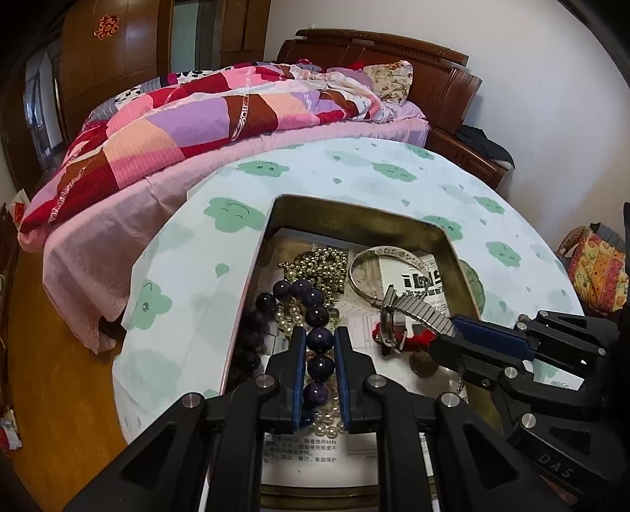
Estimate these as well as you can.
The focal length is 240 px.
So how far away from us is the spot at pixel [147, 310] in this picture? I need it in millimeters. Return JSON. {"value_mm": 145}
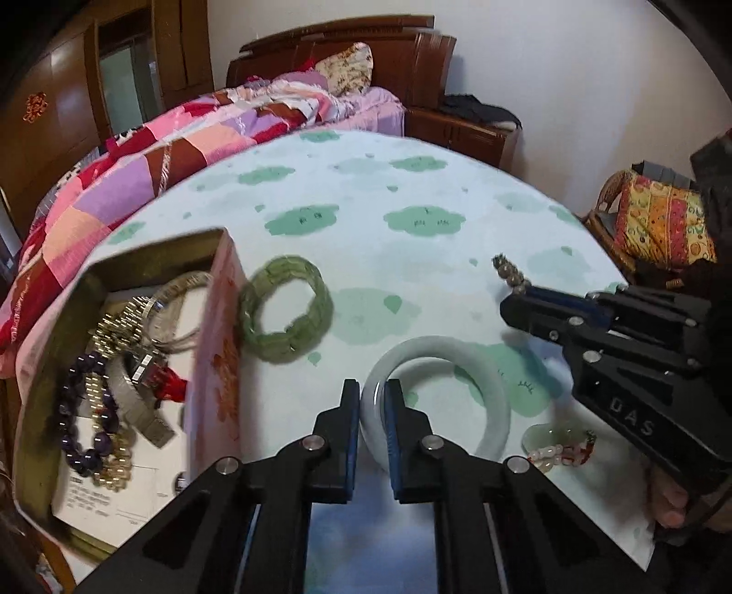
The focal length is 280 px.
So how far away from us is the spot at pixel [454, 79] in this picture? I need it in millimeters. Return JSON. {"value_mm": 1156}
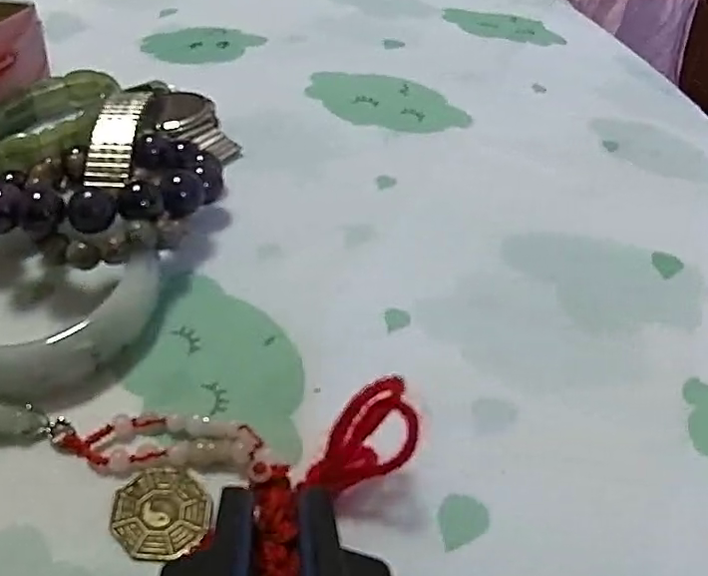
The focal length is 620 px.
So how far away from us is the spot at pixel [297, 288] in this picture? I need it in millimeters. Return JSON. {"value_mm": 176}
